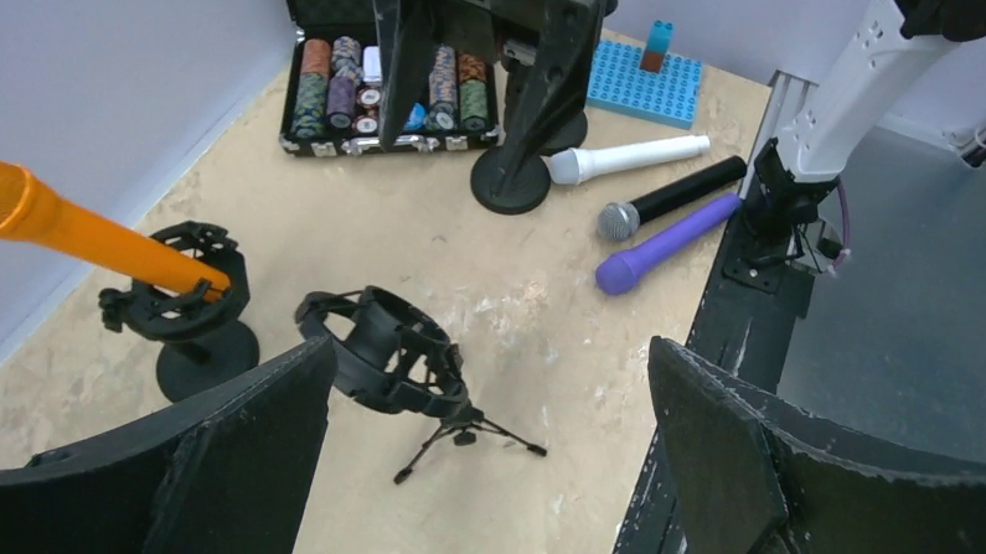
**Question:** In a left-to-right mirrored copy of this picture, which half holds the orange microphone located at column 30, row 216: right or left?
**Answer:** right

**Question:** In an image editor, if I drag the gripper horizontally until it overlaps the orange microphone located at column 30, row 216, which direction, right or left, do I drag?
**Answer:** left

